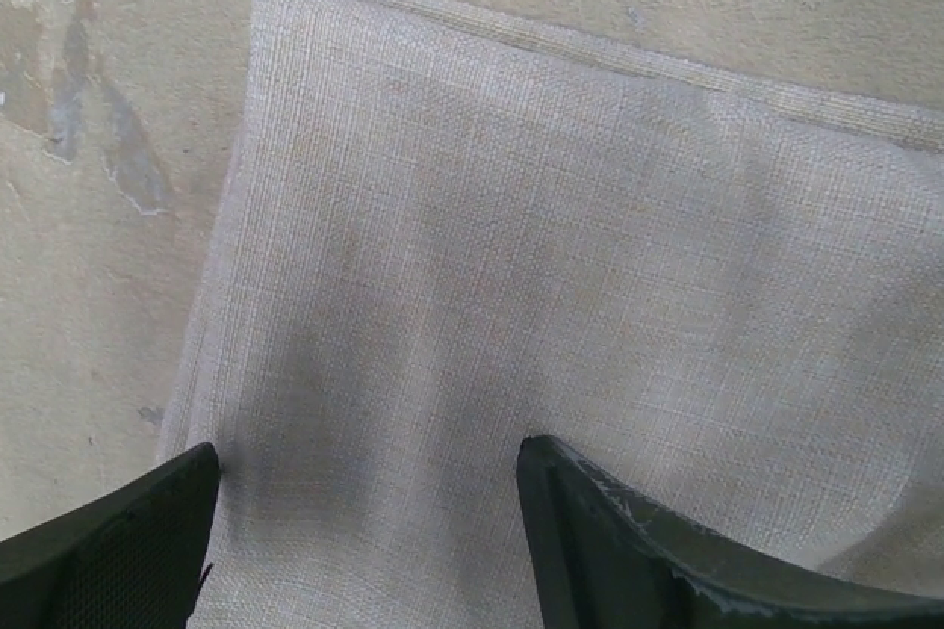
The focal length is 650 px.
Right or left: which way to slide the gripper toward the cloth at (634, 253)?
Should be right.
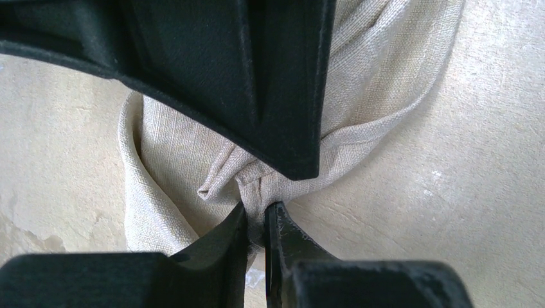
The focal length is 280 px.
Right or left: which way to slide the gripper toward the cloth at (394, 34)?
Should be right.
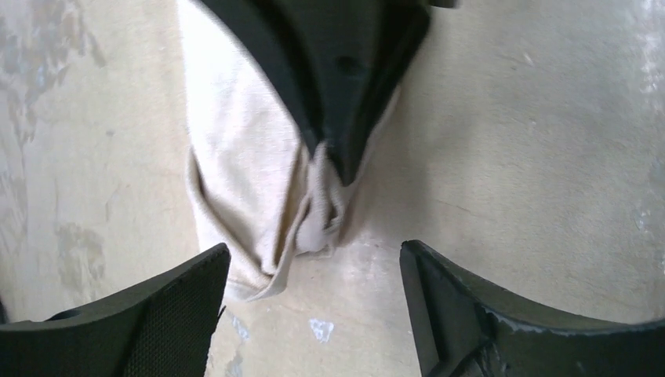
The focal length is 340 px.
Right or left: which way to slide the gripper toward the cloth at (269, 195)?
Should be left.
